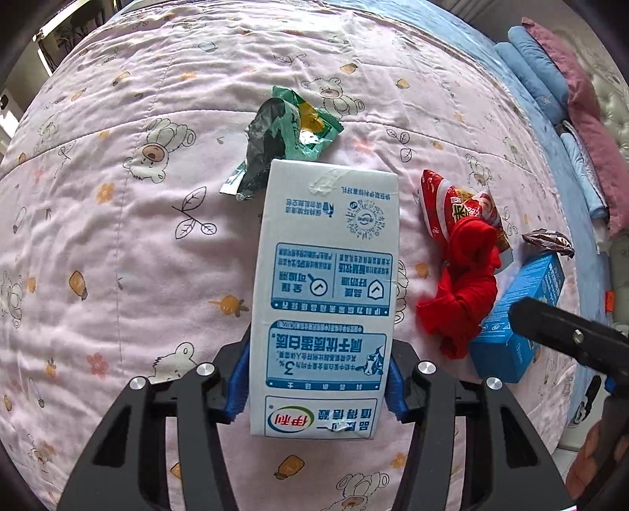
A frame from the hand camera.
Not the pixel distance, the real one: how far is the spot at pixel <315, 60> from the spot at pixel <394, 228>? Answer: About 23 cm.
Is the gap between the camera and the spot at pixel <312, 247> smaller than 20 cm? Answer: Yes.
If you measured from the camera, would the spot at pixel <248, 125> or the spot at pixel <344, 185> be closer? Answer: The spot at pixel <344, 185>.
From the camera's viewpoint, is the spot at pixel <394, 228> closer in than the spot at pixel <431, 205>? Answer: Yes.
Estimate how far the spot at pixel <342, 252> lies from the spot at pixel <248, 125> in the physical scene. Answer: About 14 cm.
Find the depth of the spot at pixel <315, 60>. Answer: About 19 cm.
